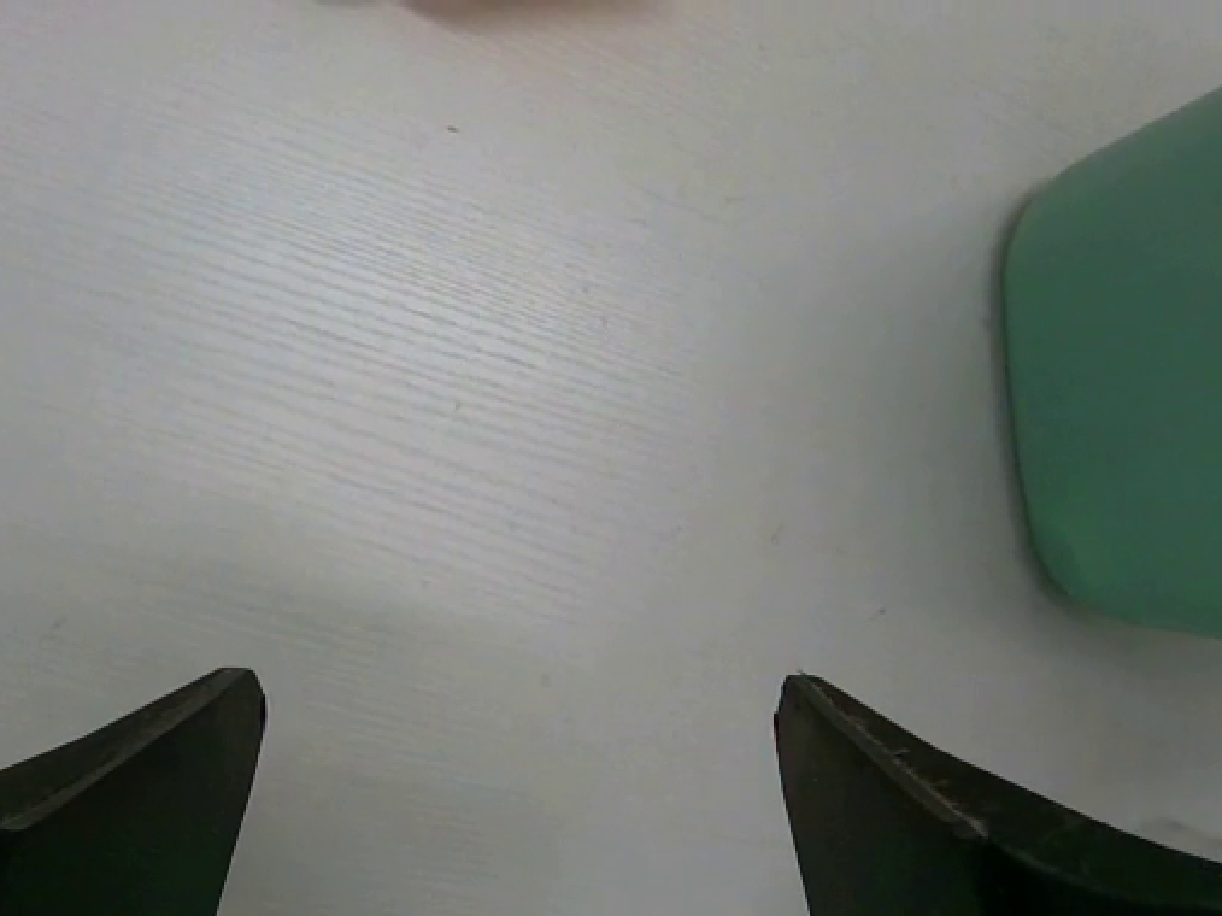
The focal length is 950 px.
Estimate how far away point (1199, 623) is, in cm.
30.2
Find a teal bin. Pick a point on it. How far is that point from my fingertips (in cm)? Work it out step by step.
Where the fingertips would meet: at (514, 694), depth: about 14.9 cm
Teal bin: at (1170, 278), depth: about 27.8 cm
Ahead = object depth - fingertip depth = 27.8 - 14.9 = 12.9 cm
Right of the fingertips: about 19.0 cm
Down from the fingertips: about -10.9 cm
Total distance = sqrt(ahead^2 + right^2 + down^2) = sqrt(12.9^2 + 19.0^2 + (-10.9)^2) = 25.4 cm
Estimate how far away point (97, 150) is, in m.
0.26
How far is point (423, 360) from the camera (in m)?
0.29
